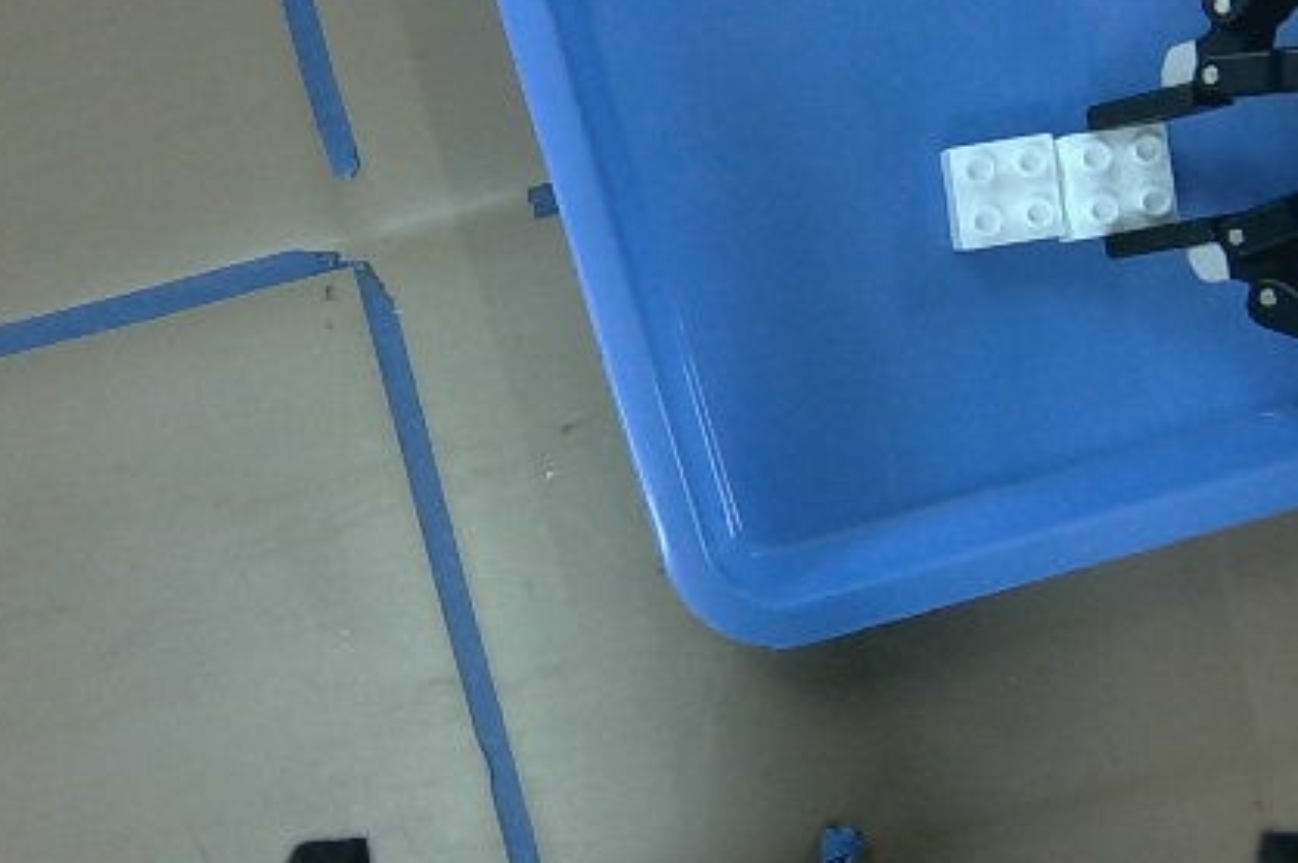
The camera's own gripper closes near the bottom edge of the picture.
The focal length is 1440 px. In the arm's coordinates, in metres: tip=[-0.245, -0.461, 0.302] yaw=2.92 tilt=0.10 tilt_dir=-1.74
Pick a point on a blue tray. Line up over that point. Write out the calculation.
Blue tray: at (610, 361)
Spot straight below the gripper: (762, 493)
Offset right in the image ≈ -0.046 m
Offset up in the image ≈ 0.045 m
Image right, in the arm's axes = (cos(yaw), sin(yaw)) = (cos(2.92), sin(2.92)) = (-0.976, 0.220)
Image up, in the arm's axes = (-sin(yaw), cos(yaw)) = (-0.220, -0.976)
Move = offset right × image right + offset up × image up = -0.046 × (-0.976, 0.220) + 0.045 × (-0.220, -0.976) = (0.035, -0.054) m
New position = tip + move = (-0.245, -0.461) + (0.035, -0.054) = (-0.210, -0.515) m
Length of the move = √(0.035² + (-0.054)²) = 0.064 m
Lined up already (within 0.02 m)? 0.064 ≥ 0.02, so no
